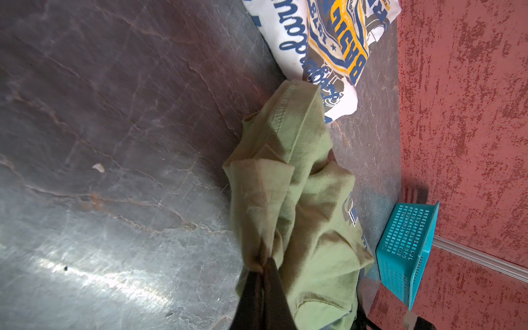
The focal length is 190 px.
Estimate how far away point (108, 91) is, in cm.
10.4
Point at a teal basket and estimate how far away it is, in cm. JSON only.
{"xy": [406, 242], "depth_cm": 55.5}
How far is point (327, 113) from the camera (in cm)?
19.9
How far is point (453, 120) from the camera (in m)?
0.44
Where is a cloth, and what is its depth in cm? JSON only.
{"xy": [319, 36], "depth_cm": 17.4}
